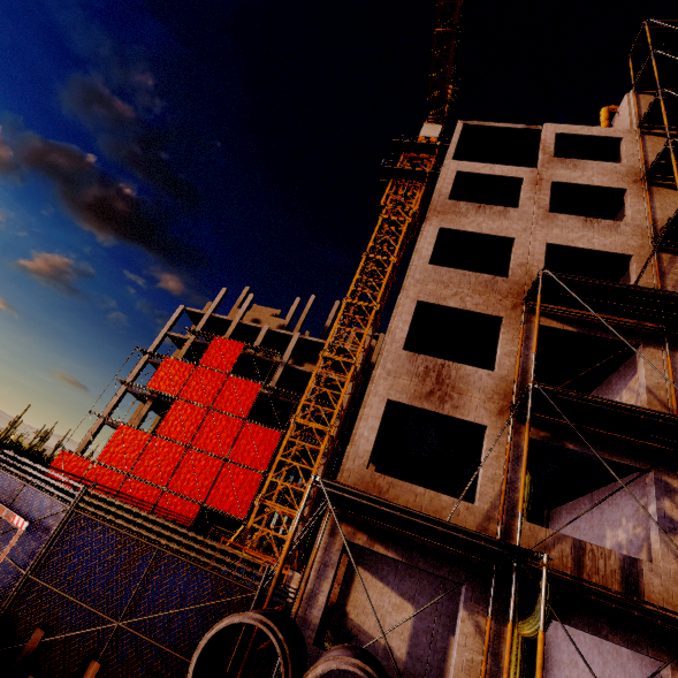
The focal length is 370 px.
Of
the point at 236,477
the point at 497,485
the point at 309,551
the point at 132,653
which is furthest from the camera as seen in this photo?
the point at 309,551

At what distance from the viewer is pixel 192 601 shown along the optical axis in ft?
19.1

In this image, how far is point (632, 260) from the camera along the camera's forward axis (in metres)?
13.4

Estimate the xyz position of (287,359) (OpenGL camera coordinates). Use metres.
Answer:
(-5.74, -2.38, -40.73)

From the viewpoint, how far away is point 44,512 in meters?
7.08

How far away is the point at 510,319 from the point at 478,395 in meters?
3.15

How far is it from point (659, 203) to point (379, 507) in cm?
1680

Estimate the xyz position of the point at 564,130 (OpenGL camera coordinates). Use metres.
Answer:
(10.95, 10.07, -18.22)

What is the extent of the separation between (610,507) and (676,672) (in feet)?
15.8

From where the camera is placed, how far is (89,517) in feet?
21.9

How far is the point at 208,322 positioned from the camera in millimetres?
47811

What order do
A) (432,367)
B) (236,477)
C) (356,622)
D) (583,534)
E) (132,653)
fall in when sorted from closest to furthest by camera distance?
(132,653)
(432,367)
(583,534)
(356,622)
(236,477)

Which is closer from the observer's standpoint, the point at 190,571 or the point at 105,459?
the point at 190,571

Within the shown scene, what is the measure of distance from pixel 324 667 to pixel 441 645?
13.1 metres

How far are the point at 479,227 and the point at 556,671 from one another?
52.3 ft

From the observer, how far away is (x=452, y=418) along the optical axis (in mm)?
10687

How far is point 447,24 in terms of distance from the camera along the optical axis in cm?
3515

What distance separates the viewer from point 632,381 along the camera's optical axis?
12.1m

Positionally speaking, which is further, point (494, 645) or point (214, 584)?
point (494, 645)

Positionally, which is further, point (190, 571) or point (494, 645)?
point (494, 645)

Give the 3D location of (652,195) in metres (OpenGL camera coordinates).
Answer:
(12.62, 5.77, -15.08)

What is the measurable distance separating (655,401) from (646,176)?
1046 cm

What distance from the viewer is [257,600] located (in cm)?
571
